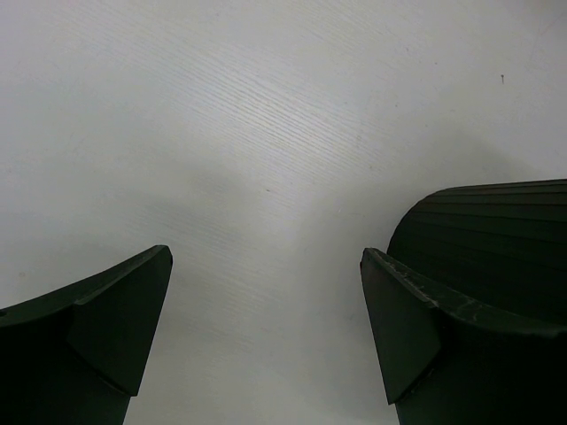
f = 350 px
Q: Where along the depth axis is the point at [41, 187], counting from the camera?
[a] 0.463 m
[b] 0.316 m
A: b
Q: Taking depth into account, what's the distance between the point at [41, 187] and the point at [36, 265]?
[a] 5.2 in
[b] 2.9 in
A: b
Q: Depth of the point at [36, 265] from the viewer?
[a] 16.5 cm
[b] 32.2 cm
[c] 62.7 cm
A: b
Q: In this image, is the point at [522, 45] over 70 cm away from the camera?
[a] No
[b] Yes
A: a
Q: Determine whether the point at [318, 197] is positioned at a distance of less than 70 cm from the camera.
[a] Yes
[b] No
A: a
